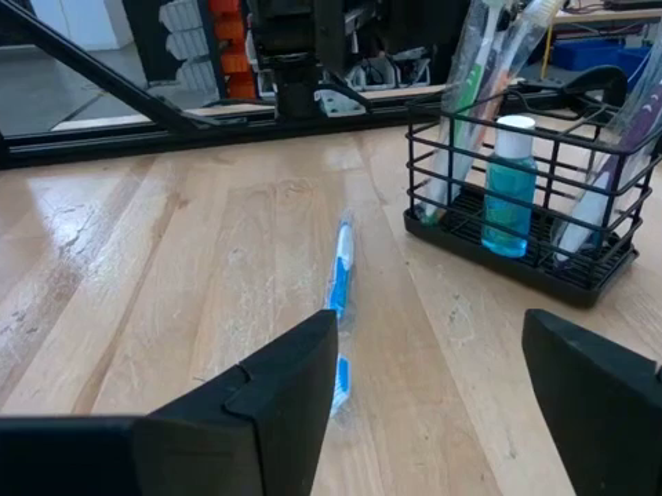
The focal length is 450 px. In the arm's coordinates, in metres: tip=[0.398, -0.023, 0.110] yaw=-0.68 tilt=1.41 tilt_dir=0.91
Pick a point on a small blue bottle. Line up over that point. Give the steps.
Small blue bottle: at (508, 186)
Going straight down, the gripper lands: below the picture
Error right in the picture ≈ 0.061 m
Error up in the picture ≈ 0.178 m
Picture right, in the arm's axes = (cos(yaw), sin(yaw)) = (cos(-0.68), sin(-0.68)) = (0.778, -0.629)
Picture up, in the arm's axes = (-sin(yaw), cos(yaw)) = (0.629, 0.778)
Move = error right × picture right + error up × picture up = 0.061 × (0.778, -0.629) + 0.178 × (0.629, 0.778) = (0.159, 0.100) m
Target = tip + move = (0.398, -0.023) + (0.159, 0.100) = (0.557, 0.077) m
Length of the move = √(0.159² + 0.100²) = 0.188 m
Already lined up (within 0.02 m)? 0.188 ≥ 0.02, so no
